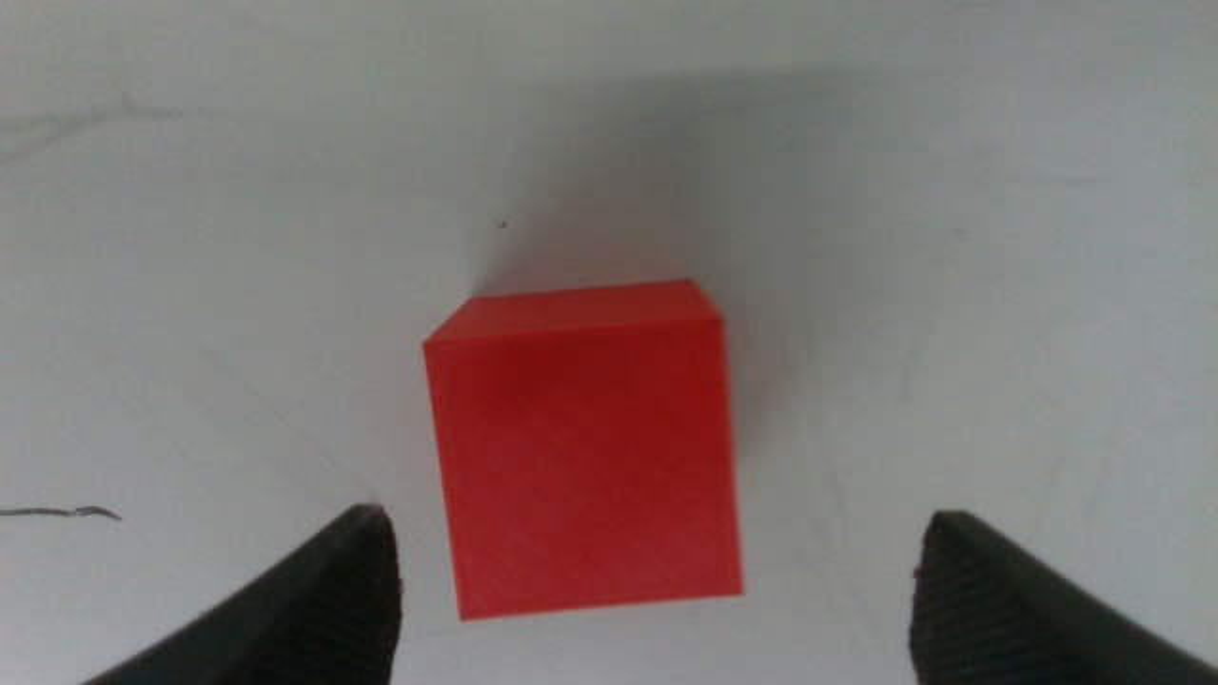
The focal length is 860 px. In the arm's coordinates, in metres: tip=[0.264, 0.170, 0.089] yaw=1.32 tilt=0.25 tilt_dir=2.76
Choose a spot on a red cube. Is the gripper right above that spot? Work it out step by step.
Red cube: at (579, 448)
Where the gripper would land: (638, 526)
Offset right in the image: about -0.010 m
Offset up in the image: about 0.013 m
Image right, in the arm's axes = (cos(yaw), sin(yaw)) = (cos(1.32), sin(1.32)) = (0.248, 0.969)
Image up, in the arm's axes = (-sin(yaw), cos(yaw)) = (-0.969, 0.248)
Move = offset right * image right + offset up * image up = -0.010 * (0.248, 0.969) + 0.013 * (-0.969, 0.248) = (-0.015, -0.006) m
Goal = tip + move = (0.264, 0.170) + (-0.015, -0.006) = (0.249, 0.164) m
Length of the move = sqrt((-0.015)^2 + (-0.006)^2) = 0.016 m
Lined up (within 0.02 m)? 0.016 < 0.02, so yes
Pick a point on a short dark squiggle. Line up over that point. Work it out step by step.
Short dark squiggle: at (46, 512)
Where the gripper would land: (638, 526)
Offset right in the image: about -0.125 m
Offset up in the image: about -0.010 m
Image right, in the arm's axes = (cos(yaw), sin(yaw)) = (cos(1.32), sin(1.32)) = (0.248, 0.969)
Image up, in the arm's axes = (-sin(yaw), cos(yaw)) = (-0.969, 0.248)
Move = offset right * image right + offset up * image up = -0.125 * (0.248, 0.969) + (-0.010) * (-0.969, 0.248) = (-0.021, -0.124) m
Goal = tip + move = (0.264, 0.170) + (-0.021, -0.124) = (0.243, 0.046) m
Length of the move = sqrt((-0.021)^2 + (-0.124)^2) = 0.126 m
Lined up before moving (within 0.02 m)? 0.126 >= 0.02, so no
